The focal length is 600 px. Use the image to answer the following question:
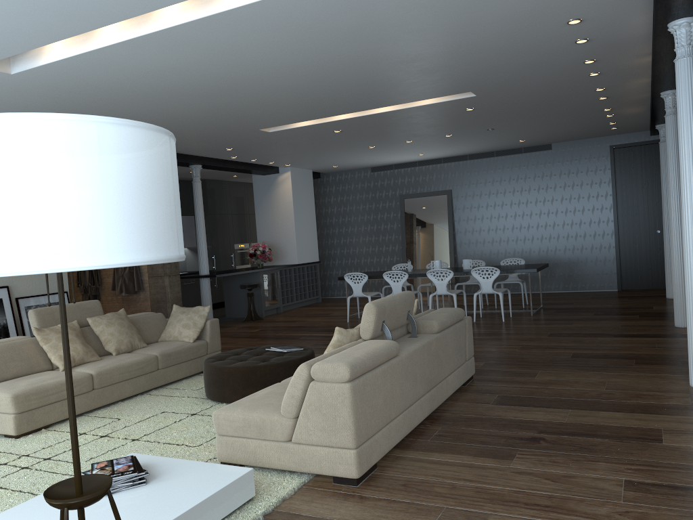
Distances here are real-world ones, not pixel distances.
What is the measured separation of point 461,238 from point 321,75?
775cm

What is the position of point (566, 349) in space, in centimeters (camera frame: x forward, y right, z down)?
(662, 242, 98)

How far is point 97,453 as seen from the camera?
420 cm

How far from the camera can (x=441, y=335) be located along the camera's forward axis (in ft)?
15.6

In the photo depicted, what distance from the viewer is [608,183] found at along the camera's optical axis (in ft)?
38.1

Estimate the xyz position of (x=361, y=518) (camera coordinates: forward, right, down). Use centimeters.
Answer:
(298, 8, 128)

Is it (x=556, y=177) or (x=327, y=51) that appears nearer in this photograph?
(x=327, y=51)

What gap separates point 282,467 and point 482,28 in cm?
365

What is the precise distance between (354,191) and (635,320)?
7414 millimetres

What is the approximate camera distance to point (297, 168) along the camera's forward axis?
12.9 meters

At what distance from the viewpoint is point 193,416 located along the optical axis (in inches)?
196

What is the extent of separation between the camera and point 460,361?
5190mm

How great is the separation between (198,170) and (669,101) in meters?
7.41

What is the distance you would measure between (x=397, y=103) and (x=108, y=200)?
20.6 ft

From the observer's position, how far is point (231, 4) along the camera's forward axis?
13.3ft

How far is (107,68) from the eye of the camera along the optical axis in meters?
5.16

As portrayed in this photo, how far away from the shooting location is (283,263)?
12.9m

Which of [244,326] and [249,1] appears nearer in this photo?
[249,1]

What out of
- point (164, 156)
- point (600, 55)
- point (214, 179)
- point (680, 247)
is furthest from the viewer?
point (214, 179)

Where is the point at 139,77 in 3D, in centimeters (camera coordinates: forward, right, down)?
(548, -189, -167)

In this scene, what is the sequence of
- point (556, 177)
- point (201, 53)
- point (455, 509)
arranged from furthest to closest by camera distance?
point (556, 177) → point (201, 53) → point (455, 509)

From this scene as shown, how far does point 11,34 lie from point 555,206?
33.6 feet
